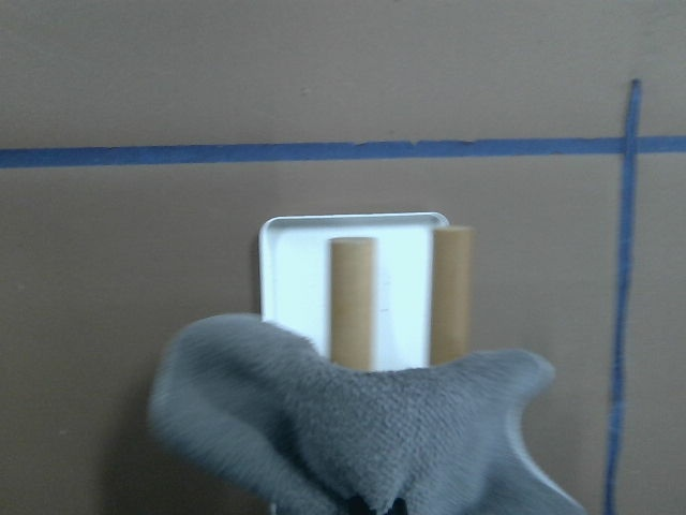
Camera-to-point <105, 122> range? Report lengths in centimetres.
26.3
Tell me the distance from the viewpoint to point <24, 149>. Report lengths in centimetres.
26.0
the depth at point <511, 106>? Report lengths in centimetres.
28.5
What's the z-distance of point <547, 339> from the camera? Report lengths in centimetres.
30.4
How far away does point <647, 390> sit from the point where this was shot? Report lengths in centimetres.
31.5
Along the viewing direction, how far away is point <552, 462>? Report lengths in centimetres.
31.4
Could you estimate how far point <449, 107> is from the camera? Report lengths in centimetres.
28.1
